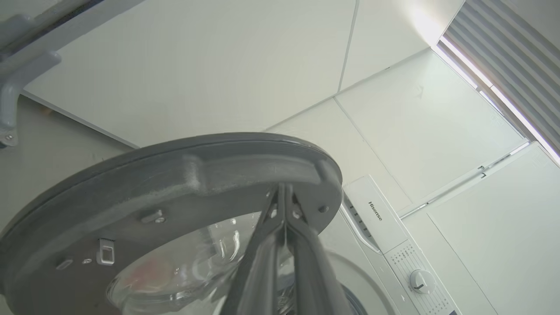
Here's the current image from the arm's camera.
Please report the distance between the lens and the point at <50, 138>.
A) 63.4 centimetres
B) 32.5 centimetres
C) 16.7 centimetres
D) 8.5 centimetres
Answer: A)
